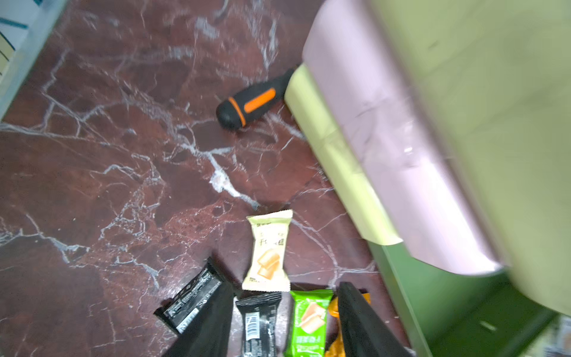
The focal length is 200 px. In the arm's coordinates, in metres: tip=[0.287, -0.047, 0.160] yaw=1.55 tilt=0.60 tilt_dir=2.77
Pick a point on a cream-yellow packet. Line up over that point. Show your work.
Cream-yellow packet: at (266, 278)
Where the gripper would land: (258, 236)
Error right in the picture ≈ 0.010 m
Error up in the picture ≈ -0.045 m
Picture right, in the arm's axes = (cos(yaw), sin(yaw)) = (cos(1.55), sin(1.55)) = (0.021, 1.000)
Picture up, in the arm's axes = (-sin(yaw), cos(yaw)) = (-1.000, 0.021)
Move = error right * picture right + error up * picture up = 0.010 * (0.021, 1.000) + (-0.045) * (-1.000, 0.021) = (0.045, 0.009) m
Goal = tip + move = (0.287, -0.047) + (0.045, 0.009) = (0.332, -0.038) m
Distance to move = sqrt(0.045^2 + 0.009^2) = 0.046 m
Lined up before the move (within 0.02 m)? 0.046 >= 0.02, so no
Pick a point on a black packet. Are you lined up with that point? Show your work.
Black packet: at (177, 314)
Where the gripper would land: (258, 236)
Error right in the picture ≈ -0.083 m
Error up in the picture ≈ -0.072 m
Picture right, in the arm's axes = (cos(yaw), sin(yaw)) = (cos(1.55), sin(1.55)) = (0.021, 1.000)
Picture up, in the arm's axes = (-sin(yaw), cos(yaw)) = (-1.000, 0.021)
Move = error right * picture right + error up * picture up = -0.083 * (0.021, 1.000) + (-0.072) * (-1.000, 0.021) = (0.070, -0.085) m
Goal = tip + move = (0.287, -0.047) + (0.070, -0.085) = (0.357, -0.132) m
Distance to move = sqrt(0.070^2 + (-0.085)^2) = 0.110 m
Lined up (within 0.02 m)? 0.110 >= 0.02, so no
